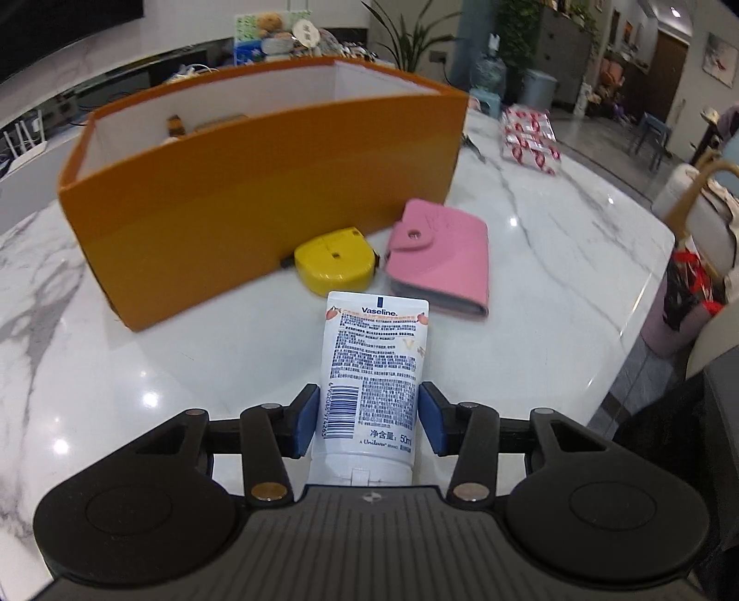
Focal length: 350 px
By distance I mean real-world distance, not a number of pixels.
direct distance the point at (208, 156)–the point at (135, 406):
143 millimetres
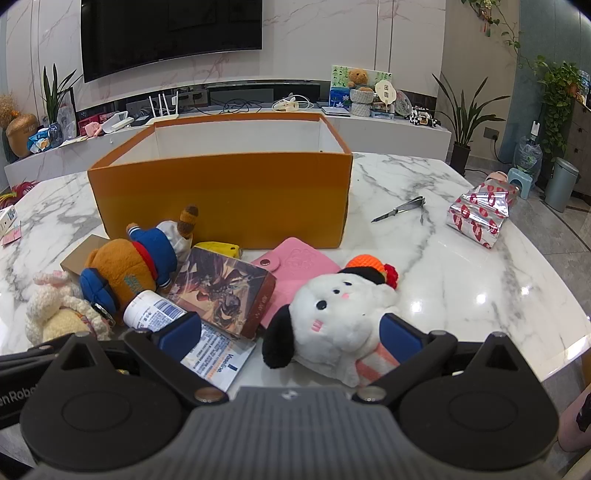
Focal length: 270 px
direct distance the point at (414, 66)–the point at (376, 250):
1828 millimetres
